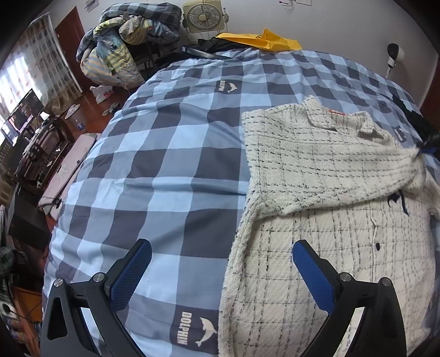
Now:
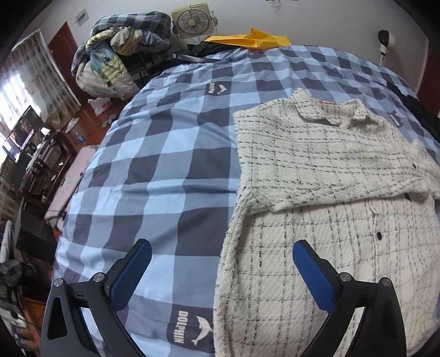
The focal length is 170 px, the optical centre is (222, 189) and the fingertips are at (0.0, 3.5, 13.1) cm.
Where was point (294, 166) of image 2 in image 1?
[299, 170]
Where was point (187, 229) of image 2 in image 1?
[194, 229]
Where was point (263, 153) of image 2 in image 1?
[269, 156]
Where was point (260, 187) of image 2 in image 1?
[268, 191]
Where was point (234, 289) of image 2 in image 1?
[241, 291]
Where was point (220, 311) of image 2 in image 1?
[226, 314]
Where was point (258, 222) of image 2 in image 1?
[267, 226]
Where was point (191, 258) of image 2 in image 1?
[197, 259]
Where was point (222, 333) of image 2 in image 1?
[227, 335]
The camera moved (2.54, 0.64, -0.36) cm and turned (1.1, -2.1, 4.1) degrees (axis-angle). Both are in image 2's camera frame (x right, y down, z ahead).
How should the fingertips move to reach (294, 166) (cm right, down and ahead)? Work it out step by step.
Same point in image 1: (299, 170)
Lens distortion: too large to triangulate
Depth ≈ 26.1 cm
Right of the camera ≈ 11.8 cm
Down from the camera ≈ -3.8 cm
From the fingertips = (right, down, depth) − fingertips = (11.8, -3.8, 26.1) − (0.0, 3.5, 13.1) = (11.8, -7.3, 13.0) cm
Would the fingertips close on that exact spot? no
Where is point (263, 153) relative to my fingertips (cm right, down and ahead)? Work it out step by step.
Same point in image 1: (269, 156)
Lens distortion: too large to triangulate
Depth ≈ 27.7 cm
Right of the camera ≈ 6.9 cm
Down from the camera ≈ -6.1 cm
From the fingertips = (right, down, depth) − fingertips = (6.9, -6.1, 27.7) − (0.0, 3.5, 13.1) = (6.9, -9.6, 14.6) cm
Would the fingertips close on that exact spot? no
